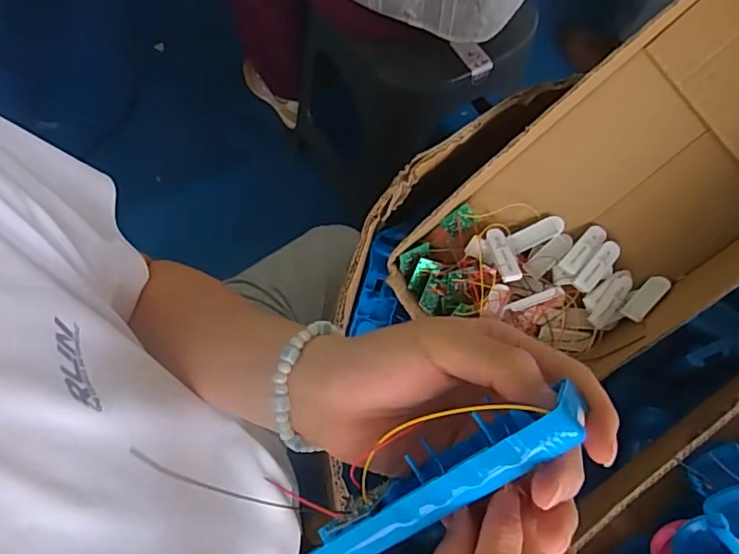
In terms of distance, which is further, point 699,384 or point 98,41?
point 98,41

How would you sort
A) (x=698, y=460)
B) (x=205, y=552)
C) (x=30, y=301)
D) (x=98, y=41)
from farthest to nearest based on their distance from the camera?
1. (x=98, y=41)
2. (x=698, y=460)
3. (x=205, y=552)
4. (x=30, y=301)

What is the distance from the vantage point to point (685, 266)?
0.578m

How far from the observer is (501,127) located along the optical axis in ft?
1.909

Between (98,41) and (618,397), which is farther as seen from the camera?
(98,41)

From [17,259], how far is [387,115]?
0.921 metres

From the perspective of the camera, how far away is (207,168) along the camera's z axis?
1633 mm

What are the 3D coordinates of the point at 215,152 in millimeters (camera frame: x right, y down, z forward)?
(-437, -345, 1605)

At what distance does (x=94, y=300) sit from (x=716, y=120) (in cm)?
57.2

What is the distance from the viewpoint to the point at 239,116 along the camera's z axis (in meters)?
1.535

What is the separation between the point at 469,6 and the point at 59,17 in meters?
1.385

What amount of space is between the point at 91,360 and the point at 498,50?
86.9 cm

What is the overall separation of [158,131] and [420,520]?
1.649 meters

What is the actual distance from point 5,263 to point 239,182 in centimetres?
140.9

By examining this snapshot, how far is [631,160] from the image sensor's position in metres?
0.584

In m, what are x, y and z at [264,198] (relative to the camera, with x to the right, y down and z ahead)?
(-0.290, -0.210, 1.549)

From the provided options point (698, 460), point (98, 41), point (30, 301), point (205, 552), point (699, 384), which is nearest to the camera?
point (30, 301)

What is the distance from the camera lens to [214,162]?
5.317 ft

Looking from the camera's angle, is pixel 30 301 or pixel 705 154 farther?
pixel 705 154

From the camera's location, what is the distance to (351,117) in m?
1.155

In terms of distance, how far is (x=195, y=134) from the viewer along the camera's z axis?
1614 mm

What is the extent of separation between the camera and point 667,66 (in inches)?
22.14

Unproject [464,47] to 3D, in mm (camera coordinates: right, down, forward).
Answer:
(151, -366, 950)
